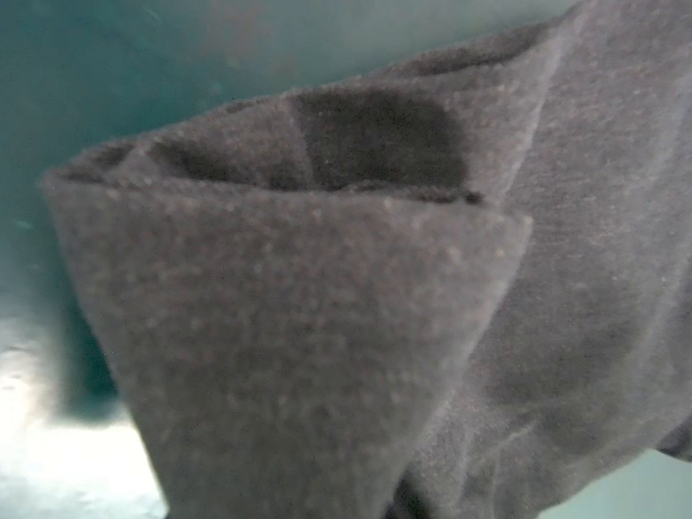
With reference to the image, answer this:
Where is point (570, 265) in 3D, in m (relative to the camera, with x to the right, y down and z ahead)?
(0.088, 0.001, 0.158)

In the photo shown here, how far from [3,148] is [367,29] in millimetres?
97

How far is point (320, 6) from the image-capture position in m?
0.090

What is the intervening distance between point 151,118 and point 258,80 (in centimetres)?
2.9

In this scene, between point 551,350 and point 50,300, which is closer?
point 50,300

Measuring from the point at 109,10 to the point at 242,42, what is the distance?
1.19 inches

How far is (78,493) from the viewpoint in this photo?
0.281 feet

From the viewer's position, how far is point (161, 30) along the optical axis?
0.232 ft

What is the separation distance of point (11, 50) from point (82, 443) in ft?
0.296

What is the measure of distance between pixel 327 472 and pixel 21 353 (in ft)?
0.246

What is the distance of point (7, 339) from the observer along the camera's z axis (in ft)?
0.225

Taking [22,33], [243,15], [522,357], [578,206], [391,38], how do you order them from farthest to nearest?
[522,357] > [578,206] > [391,38] > [243,15] > [22,33]

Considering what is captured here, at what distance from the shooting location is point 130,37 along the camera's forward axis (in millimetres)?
68

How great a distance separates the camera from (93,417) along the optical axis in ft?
0.274

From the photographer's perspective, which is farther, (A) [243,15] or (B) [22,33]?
(A) [243,15]

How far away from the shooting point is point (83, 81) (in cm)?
6.5

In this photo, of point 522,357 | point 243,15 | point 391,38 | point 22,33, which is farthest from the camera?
point 522,357

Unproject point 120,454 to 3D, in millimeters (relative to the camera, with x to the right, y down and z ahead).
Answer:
(-63, 51, 90)

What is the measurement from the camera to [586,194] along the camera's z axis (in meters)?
0.147

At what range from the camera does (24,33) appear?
5.8cm

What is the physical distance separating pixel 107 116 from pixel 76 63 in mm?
11

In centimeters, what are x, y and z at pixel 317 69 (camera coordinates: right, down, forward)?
(-0.9, -5.0, 9.4)
